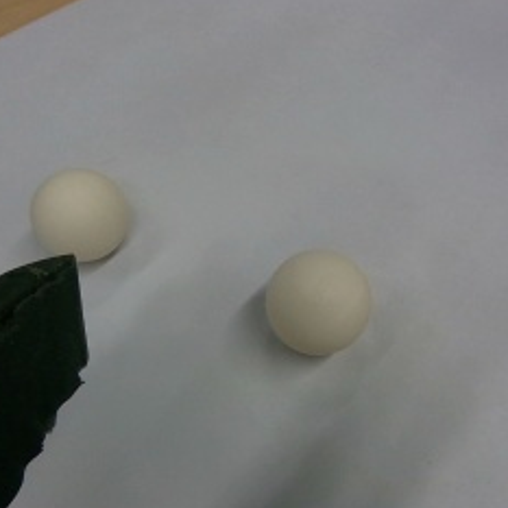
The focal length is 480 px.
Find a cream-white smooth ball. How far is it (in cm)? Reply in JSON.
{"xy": [319, 295], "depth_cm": 16.5}
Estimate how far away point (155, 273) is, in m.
0.21
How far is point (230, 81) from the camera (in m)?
0.29
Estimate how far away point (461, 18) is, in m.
0.33
